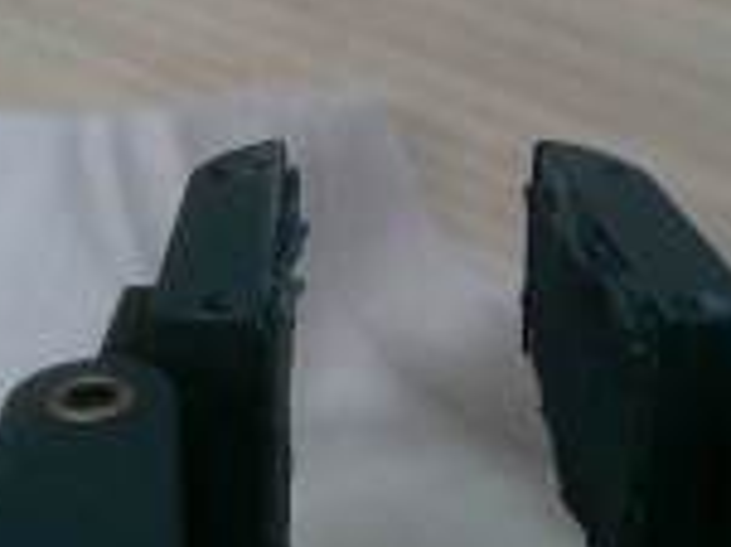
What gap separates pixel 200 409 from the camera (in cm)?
7.4

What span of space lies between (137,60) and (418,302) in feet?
0.217

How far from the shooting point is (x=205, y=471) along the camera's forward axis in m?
0.076

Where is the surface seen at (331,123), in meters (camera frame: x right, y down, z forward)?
(-0.005, -0.023, 0.162)

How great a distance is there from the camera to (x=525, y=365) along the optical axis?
139mm

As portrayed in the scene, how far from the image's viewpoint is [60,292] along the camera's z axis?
152 millimetres

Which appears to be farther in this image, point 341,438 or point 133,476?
point 341,438

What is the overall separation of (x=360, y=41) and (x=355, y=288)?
45 millimetres

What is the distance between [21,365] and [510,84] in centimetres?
8.3

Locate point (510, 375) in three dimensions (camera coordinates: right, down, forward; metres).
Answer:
(0.019, 0.013, 0.139)

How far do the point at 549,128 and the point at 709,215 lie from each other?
2.6 cm

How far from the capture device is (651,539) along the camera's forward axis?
0.078 m

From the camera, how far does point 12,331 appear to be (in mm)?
149

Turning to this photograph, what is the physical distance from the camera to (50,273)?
153 millimetres

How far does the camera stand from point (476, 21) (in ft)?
0.548

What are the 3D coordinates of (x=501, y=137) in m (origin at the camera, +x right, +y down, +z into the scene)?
(0.020, -0.020, 0.156)

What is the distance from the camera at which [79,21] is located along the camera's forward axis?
17.9 centimetres

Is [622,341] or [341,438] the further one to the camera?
[341,438]

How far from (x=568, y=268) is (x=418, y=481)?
55 mm

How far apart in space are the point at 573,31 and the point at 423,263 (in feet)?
0.154

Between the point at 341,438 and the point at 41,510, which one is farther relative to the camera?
the point at 341,438
